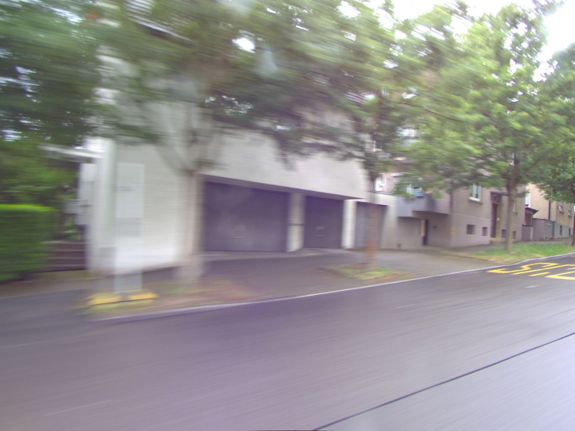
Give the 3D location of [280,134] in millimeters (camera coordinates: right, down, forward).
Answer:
(-170, -1845, 8448)

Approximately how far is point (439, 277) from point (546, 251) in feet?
32.9

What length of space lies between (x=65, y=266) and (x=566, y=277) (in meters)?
13.9

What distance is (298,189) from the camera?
1473 cm

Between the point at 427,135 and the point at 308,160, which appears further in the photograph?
the point at 308,160

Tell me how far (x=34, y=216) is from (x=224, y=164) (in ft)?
17.4

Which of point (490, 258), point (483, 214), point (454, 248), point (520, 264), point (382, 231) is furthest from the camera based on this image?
point (483, 214)

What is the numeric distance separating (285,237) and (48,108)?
9823 mm

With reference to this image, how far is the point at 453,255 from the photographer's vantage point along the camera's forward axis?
14128 millimetres

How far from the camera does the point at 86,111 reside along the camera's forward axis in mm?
6484

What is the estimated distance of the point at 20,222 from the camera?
854 cm

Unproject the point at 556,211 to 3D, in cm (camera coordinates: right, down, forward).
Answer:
(2415, -39, 3122)

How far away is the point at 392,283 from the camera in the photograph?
8761 millimetres

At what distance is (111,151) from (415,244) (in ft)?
48.1

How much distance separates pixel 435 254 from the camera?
1450 cm

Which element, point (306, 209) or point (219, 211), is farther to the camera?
point (306, 209)

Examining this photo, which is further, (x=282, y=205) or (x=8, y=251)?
(x=282, y=205)

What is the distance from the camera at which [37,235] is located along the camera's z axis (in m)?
8.73

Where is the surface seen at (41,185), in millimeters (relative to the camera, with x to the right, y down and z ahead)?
(-8077, -956, 11787)

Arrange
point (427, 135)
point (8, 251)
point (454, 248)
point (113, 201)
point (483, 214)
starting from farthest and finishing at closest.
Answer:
point (483, 214) → point (454, 248) → point (427, 135) → point (113, 201) → point (8, 251)

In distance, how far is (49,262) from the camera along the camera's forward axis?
1027 centimetres

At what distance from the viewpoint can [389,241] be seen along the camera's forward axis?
1815cm

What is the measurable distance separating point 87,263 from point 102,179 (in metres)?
2.72
